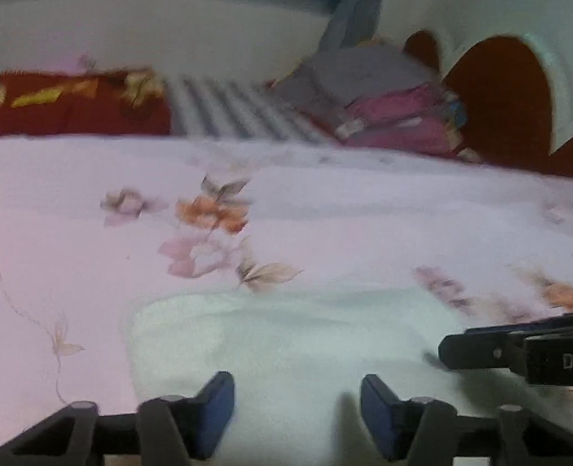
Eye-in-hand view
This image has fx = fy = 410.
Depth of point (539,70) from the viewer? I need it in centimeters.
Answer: Looks like 117.8 cm.
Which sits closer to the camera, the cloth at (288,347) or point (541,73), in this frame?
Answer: the cloth at (288,347)
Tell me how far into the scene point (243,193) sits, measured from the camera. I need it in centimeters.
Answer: About 31.6 cm.
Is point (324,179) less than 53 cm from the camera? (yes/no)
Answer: Yes
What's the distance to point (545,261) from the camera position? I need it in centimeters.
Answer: About 36.2 cm from the camera.
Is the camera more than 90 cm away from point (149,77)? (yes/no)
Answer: Yes
